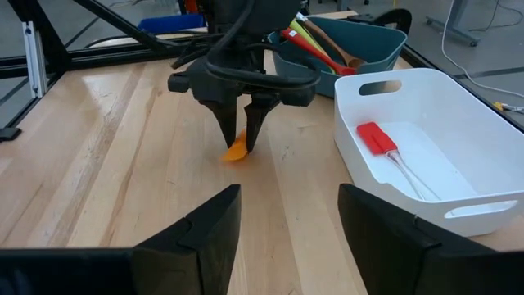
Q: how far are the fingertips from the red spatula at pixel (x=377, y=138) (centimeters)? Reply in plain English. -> The red spatula at pixel (x=377, y=138) sits 27.4 centimetres from the gripper's fingertips.
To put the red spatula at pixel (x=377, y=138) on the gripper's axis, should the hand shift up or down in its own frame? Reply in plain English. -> To aim directly at the red spatula at pixel (x=377, y=138), the end effector must shift, in its own frame, down.
